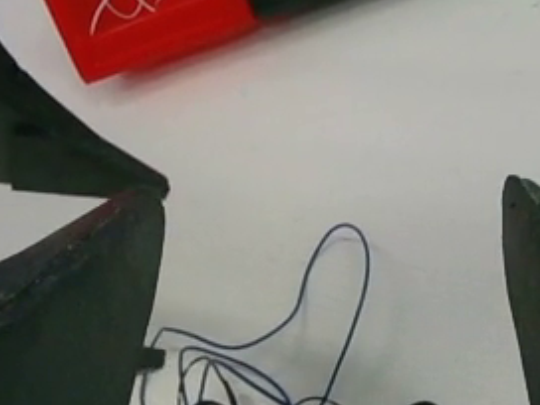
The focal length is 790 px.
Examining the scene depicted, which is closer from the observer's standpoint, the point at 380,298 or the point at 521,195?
the point at 521,195

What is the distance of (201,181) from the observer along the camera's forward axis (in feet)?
1.558

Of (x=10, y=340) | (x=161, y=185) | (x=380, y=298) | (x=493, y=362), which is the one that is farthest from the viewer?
(x=380, y=298)

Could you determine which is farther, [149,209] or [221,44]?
[221,44]

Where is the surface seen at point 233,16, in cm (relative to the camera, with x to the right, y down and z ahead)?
(-2.3, -11.7, 48.9)

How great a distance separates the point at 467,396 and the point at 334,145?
0.160 metres

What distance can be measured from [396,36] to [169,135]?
6.08 inches

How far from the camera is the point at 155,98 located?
0.523 meters

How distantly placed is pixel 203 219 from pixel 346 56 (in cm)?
13.2

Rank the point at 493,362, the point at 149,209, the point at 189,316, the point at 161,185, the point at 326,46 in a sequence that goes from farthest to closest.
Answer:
the point at 326,46, the point at 189,316, the point at 493,362, the point at 161,185, the point at 149,209

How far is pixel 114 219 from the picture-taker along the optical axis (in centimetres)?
12.7

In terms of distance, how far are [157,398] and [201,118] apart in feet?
0.563

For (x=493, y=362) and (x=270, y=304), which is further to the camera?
(x=270, y=304)

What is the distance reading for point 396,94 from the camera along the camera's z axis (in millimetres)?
453

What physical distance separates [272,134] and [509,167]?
0.143 metres

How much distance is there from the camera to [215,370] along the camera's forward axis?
41.2 cm

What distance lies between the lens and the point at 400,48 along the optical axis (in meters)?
0.468

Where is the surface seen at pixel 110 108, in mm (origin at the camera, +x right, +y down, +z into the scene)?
(-105, -64, 532)

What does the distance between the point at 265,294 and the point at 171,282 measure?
5.7cm

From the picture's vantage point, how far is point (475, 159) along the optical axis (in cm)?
41.3

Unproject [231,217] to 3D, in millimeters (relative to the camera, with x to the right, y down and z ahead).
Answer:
(-21, 7, 454)

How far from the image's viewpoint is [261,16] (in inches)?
19.20

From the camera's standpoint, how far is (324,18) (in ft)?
1.650
